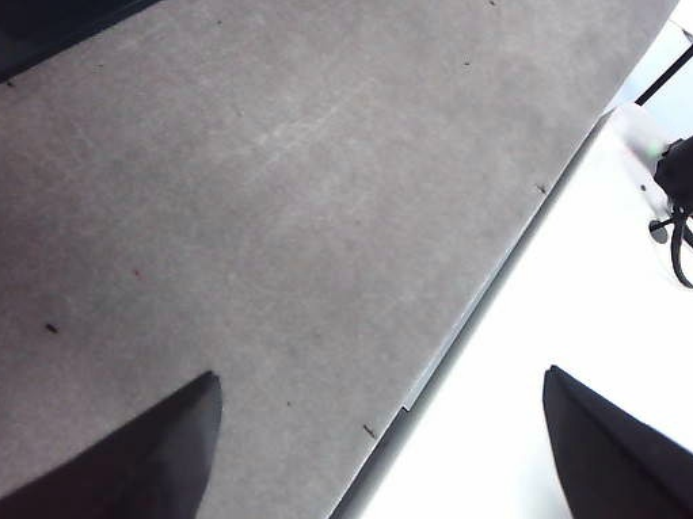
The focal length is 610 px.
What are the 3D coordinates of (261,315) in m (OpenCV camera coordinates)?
(-0.044, 0.028, 0.320)

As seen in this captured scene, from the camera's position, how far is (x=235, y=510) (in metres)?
0.29

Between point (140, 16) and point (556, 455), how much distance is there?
0.33 m

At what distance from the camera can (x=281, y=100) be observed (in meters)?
0.37

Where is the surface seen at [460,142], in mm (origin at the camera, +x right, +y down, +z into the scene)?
(78, -80, 415)

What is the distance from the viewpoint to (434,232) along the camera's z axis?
382mm

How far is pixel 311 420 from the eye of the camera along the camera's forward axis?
1.028ft

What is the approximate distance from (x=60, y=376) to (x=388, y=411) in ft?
0.52

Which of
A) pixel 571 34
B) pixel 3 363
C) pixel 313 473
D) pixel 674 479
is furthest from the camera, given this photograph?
pixel 571 34

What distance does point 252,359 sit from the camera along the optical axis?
0.31 metres

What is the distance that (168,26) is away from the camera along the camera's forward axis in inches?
13.82

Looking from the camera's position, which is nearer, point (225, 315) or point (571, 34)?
point (225, 315)

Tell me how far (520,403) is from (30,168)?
11.41 inches

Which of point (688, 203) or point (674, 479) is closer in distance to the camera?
point (674, 479)

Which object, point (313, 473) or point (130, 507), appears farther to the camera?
point (313, 473)

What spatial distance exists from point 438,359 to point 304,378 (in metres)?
0.09

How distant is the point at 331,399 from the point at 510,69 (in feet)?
0.95

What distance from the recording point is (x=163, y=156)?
32.5 cm

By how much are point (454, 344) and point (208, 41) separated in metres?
0.23

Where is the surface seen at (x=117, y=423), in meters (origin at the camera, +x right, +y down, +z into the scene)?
(-0.099, 0.071, 0.279)

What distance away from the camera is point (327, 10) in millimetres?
404

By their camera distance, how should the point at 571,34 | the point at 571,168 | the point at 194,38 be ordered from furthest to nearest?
the point at 571,34 → the point at 571,168 → the point at 194,38

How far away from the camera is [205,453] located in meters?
0.11
